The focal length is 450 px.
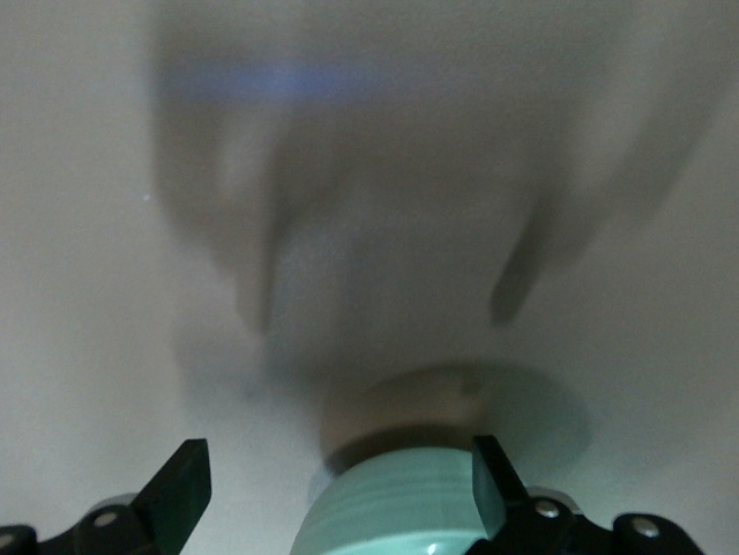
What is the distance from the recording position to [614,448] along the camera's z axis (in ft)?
0.723

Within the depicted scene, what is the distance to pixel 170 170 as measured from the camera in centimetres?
13.6

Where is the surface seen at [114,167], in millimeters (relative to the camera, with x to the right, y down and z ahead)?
(-78, -34, 135)

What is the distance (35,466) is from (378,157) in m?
0.235

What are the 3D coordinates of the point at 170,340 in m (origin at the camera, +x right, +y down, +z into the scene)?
(-0.080, 0.024, 0.176)

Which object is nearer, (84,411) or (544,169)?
(544,169)

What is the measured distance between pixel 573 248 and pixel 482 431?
103 millimetres

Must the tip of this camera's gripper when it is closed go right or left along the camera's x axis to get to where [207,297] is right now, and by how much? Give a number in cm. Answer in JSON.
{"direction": "left", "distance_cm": 5.0}

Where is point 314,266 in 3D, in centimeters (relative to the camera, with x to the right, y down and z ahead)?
(-2.0, -0.4, 15.7)

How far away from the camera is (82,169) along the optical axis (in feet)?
0.443

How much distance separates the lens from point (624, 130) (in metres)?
0.130

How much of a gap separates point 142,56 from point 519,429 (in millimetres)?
207

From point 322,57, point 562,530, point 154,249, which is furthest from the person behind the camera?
point 154,249

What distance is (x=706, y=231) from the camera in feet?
0.494

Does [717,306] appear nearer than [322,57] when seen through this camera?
No

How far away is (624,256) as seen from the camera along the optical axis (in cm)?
15.6

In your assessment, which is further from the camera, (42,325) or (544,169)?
(42,325)

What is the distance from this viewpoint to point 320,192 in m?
0.140

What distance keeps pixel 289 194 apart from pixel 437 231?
50 millimetres

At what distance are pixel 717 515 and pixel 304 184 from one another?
0.986 ft

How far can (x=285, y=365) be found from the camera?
7.29 inches

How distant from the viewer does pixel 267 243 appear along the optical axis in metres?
0.151

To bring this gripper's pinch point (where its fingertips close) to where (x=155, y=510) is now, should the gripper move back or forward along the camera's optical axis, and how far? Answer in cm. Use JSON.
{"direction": "back", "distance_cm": 5.1}

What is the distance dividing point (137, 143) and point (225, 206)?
3.0 cm

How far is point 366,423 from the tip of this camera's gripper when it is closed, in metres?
0.045

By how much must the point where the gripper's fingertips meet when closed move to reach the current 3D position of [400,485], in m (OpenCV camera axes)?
(0.022, 0.022, 0.013)

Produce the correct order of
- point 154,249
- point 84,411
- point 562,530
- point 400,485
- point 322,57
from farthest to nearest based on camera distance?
point 84,411 → point 400,485 → point 154,249 → point 322,57 → point 562,530
